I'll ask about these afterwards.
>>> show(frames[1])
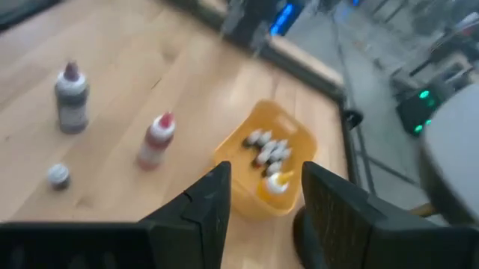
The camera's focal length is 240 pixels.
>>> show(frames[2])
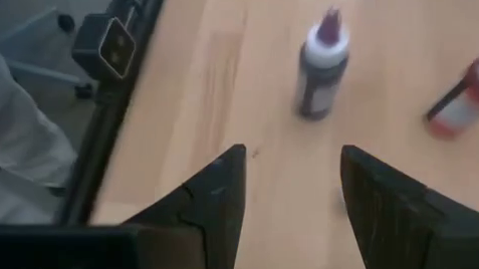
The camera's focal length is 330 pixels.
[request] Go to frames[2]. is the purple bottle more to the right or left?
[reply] right
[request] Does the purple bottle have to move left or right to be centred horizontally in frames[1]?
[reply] right
